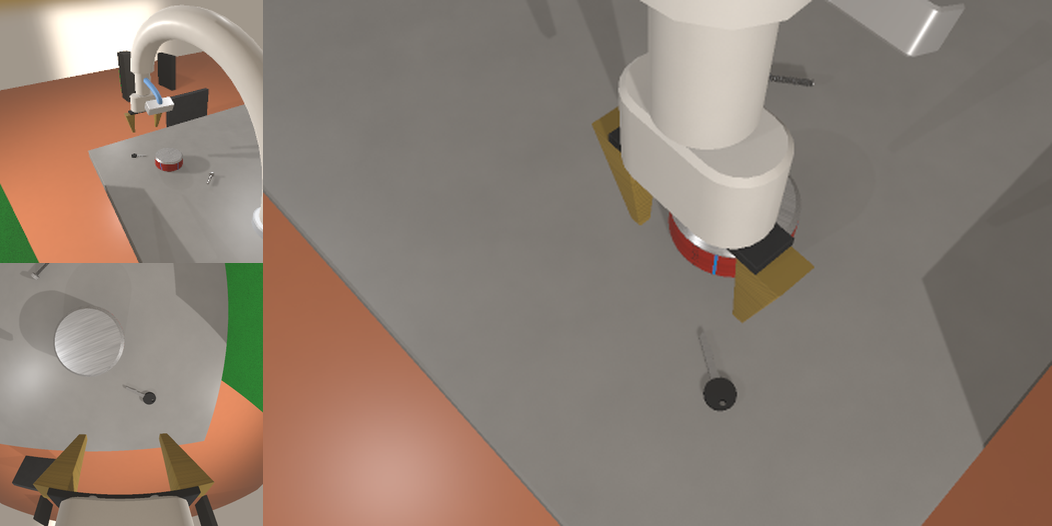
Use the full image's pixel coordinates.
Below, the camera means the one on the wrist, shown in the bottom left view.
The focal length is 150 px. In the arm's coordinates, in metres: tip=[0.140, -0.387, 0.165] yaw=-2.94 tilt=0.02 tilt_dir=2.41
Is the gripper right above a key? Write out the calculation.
Key: at (145, 396)
Going straight down, the gripper lands at: (121, 393)
Gap right in the picture ≈ 0.036 m
Gap up in the picture ≈ -0.004 m
Picture right, in the arm's axes = (cos(yaw), sin(yaw)) = (cos(-2.94), sin(-2.94)) = (-0.980, -0.200)
Picture up, in the arm's axes = (-sin(yaw), cos(yaw)) = (0.200, -0.980)
Move = gap right × picture right + gap up × picture up = 0.036 × (-0.980, -0.200) + (-0.004) × (0.200, -0.980) = (-0.036, -0.003) m
Goal = tip + move = (0.140, -0.387) + (-0.036, -0.003) = (0.104, -0.390) m
Length of the move = √((-0.036)² + (-0.003)²) = 0.036 m
Lined up (within 0.02 m)? 0.036 ≥ 0.02, so no
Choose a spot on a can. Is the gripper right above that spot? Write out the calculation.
Can: at (88, 341)
Going straight down, the gripper lands at: (121, 393)
Gap right in the picture ≈ -0.036 m
Gap up in the picture ≈ 0.082 m
Picture right, in the arm's axes = (cos(yaw), sin(yaw)) = (cos(-2.94), sin(-2.94)) = (-0.980, -0.200)
Picture up, in the arm's axes = (-sin(yaw), cos(yaw)) = (0.200, -0.980)
Move = gap right × picture right + gap up × picture up = -0.036 × (-0.980, -0.200) + 0.082 × (0.200, -0.980) = (0.052, -0.073) m
Goal = tip + move = (0.140, -0.387) + (0.052, -0.073) = (0.192, -0.460) m
Length of the move = √(0.052² + (-0.073)²) = 0.090 m
Lined up (within 0.02 m)? 0.090 ≥ 0.02, so no
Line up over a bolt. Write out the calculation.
Bolt: at (40, 270)
Going straight down, the gripper lands at: (121, 393)
Gap right in the picture ≈ -0.109 m
Gap up in the picture ≈ 0.190 m
Picture right, in the arm's axes = (cos(yaw), sin(yaw)) = (cos(-2.94), sin(-2.94)) = (-0.980, -0.200)
Picture up, in the arm's axes = (-sin(yaw), cos(yaw)) = (0.200, -0.980)
Move = gap right × picture right + gap up × picture up = -0.109 × (-0.980, -0.200) + 0.190 × (0.200, -0.980) = (0.145, -0.164) m
Goal = tip + move = (0.140, -0.387) + (0.145, -0.164) = (0.285, -0.551) m
Length of the move = √(0.145² + (-0.164)²) = 0.219 m
Lined up to begin with (within 0.02 m)? 0.219 ≥ 0.02, so no
